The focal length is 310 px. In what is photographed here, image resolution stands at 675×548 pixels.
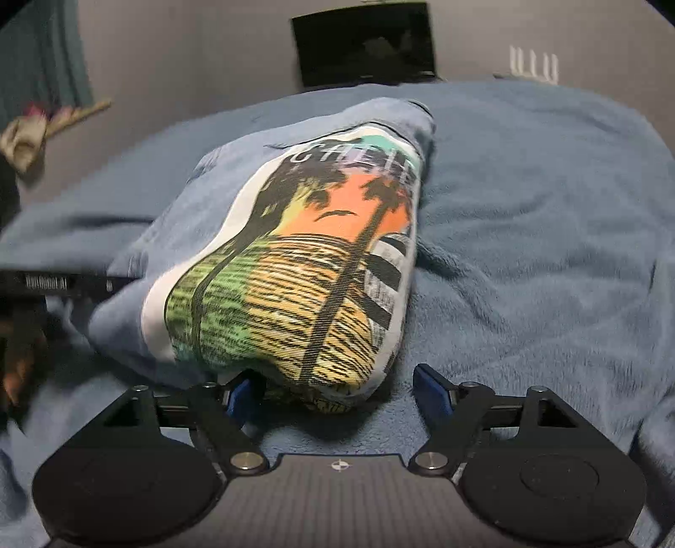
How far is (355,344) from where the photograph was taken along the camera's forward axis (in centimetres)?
12.6

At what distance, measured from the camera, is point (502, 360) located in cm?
16.0

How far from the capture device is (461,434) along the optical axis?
6.6 cm

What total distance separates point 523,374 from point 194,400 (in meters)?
0.16

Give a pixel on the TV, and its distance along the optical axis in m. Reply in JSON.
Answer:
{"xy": [365, 42], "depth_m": 1.294}

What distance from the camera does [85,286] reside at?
0.15 m

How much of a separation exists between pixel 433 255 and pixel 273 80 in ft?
6.48

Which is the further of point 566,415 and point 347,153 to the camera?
point 347,153

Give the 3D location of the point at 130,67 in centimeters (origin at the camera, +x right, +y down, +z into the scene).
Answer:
(-143.8, -153.2, 131.5)

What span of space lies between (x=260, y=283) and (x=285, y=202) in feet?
0.17

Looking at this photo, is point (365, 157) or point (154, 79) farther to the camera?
point (154, 79)

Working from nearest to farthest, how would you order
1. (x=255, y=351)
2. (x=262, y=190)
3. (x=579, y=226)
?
1. (x=255, y=351)
2. (x=262, y=190)
3. (x=579, y=226)

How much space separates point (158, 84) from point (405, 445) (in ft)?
8.20

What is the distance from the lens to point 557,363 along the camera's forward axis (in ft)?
0.47

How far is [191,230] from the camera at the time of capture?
0.550 feet

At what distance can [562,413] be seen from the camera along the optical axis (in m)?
0.07

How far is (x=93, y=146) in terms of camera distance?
1.34 meters

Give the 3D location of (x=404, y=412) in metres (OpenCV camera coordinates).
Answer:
(0.032, 0.062, 0.157)
